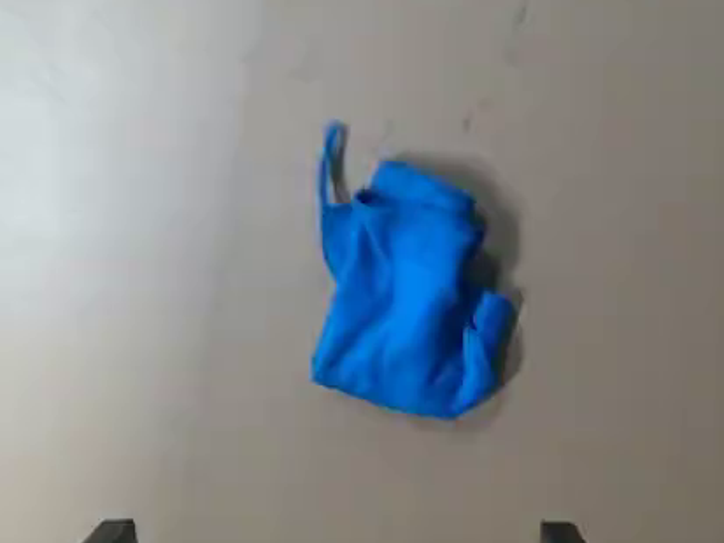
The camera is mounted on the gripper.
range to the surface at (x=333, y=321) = 40 cm
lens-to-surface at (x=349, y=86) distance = 38 cm
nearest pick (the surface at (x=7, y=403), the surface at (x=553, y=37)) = The surface at (x=553, y=37)
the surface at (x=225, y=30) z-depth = 38 cm
